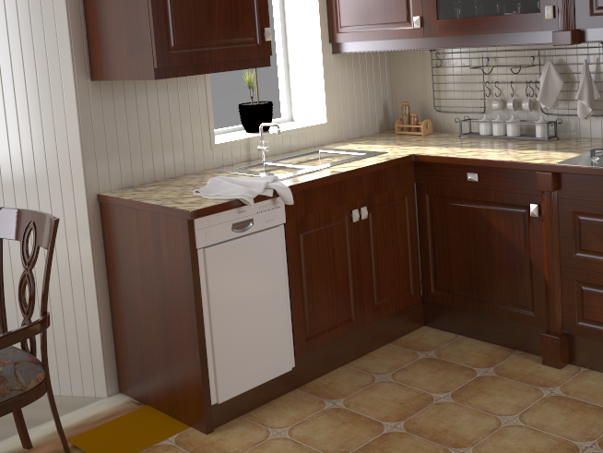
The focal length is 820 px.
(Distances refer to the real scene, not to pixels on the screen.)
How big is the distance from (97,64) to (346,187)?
111cm

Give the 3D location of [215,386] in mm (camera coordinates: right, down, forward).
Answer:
(-307, 561, 2981)

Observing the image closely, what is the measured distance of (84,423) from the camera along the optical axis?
315cm

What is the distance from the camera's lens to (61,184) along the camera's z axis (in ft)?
10.4

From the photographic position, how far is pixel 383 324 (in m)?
3.63

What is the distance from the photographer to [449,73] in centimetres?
408

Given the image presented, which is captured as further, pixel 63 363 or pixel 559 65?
pixel 559 65

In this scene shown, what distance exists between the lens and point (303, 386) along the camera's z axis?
3313 mm

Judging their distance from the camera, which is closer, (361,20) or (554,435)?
(554,435)

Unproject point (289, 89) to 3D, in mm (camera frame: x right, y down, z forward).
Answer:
(-59, -711, 4178)

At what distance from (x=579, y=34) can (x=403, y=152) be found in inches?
35.8

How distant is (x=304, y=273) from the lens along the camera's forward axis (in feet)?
10.6

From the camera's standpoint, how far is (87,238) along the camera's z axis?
10.5ft

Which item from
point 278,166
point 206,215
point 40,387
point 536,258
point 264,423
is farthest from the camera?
point 278,166

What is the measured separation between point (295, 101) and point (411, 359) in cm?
145

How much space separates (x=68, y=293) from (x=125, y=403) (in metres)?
0.48

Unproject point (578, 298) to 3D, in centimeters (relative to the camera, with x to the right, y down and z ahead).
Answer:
(106, 27, 323)

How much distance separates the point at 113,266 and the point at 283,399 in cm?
83

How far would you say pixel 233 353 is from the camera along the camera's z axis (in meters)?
3.01

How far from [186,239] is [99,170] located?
60 centimetres

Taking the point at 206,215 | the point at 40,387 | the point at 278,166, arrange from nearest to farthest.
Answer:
the point at 40,387
the point at 206,215
the point at 278,166

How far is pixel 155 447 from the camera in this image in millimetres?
2924

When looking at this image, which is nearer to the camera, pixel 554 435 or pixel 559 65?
pixel 554 435
